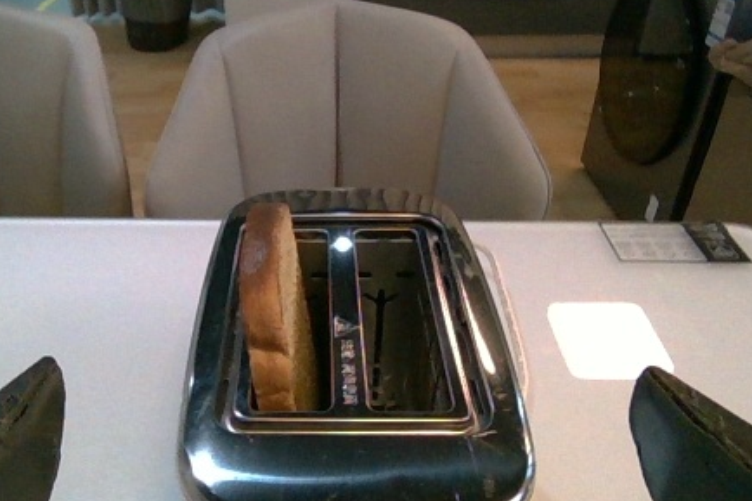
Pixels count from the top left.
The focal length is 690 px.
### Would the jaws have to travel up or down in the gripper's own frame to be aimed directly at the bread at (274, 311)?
Move the gripper down.

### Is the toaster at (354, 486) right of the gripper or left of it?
Confirmed: right.

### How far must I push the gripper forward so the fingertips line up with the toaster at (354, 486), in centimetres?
10.2 cm.

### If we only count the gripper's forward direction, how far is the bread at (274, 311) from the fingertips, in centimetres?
It's 16.6 cm.

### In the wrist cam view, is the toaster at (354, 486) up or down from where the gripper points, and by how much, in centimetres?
Shift 14.5 cm down to line up.

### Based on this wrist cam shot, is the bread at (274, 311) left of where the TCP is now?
Yes.

